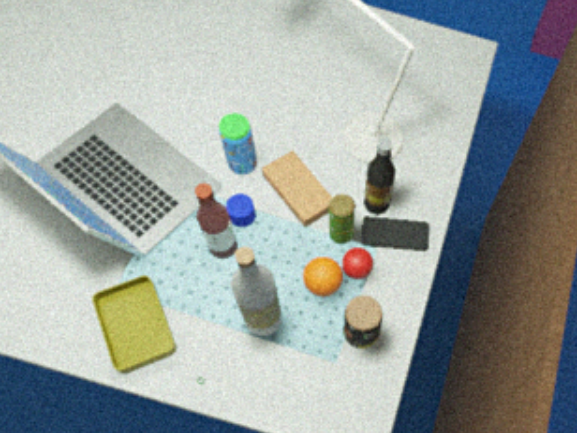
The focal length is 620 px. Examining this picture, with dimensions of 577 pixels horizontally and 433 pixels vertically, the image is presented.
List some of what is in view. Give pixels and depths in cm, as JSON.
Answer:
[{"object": "phone", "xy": [394, 233], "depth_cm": 134.3}, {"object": "bottle", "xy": [214, 223], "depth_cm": 121.9}, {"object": "box", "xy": [298, 188], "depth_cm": 137.9}, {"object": "jar", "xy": [362, 321], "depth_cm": 113.3}]

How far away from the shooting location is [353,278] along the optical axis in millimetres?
1280

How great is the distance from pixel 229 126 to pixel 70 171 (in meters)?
0.375

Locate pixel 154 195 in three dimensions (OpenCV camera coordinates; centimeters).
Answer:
(-27.8, -4.1, 141.5)

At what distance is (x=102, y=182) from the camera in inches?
56.57

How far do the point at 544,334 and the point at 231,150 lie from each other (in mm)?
757

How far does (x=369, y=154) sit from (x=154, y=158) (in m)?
0.475

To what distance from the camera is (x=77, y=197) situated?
1.420 m

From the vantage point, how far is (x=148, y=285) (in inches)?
52.22

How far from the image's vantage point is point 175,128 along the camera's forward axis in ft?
4.972

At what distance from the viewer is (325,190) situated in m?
1.373

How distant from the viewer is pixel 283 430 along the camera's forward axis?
1.173 meters

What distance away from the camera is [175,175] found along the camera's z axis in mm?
1438

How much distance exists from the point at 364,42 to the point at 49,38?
0.755 meters

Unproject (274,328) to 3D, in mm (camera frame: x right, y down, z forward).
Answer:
(-26, 224, 1253)
